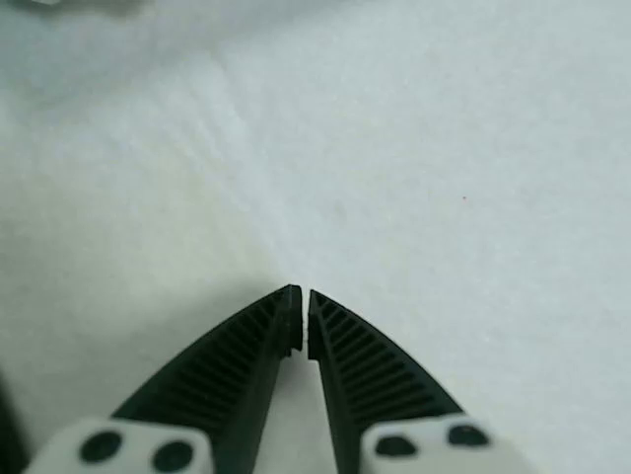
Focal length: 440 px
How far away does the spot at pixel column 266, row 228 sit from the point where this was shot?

That's 13.9 centimeters.

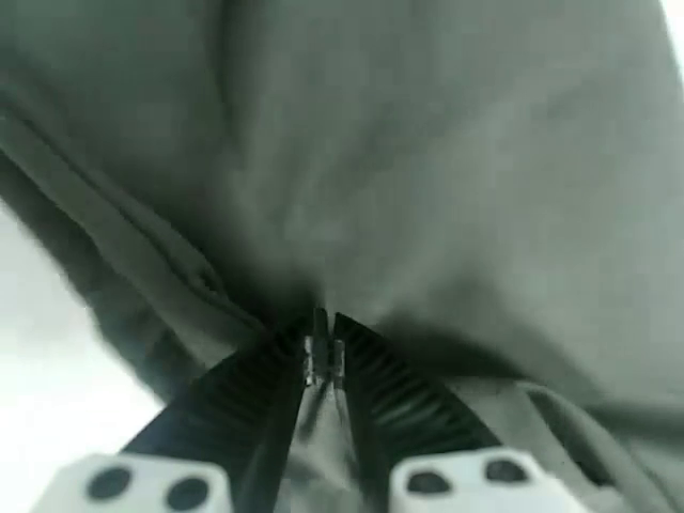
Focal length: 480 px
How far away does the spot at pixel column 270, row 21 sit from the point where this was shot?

That's 11.0 centimeters.

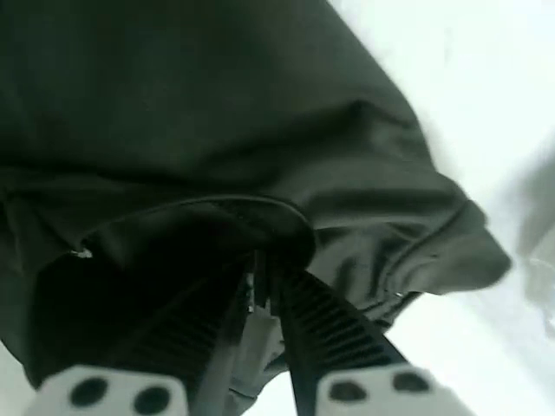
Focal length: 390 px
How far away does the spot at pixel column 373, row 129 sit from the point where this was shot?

That's 13.5 centimeters.

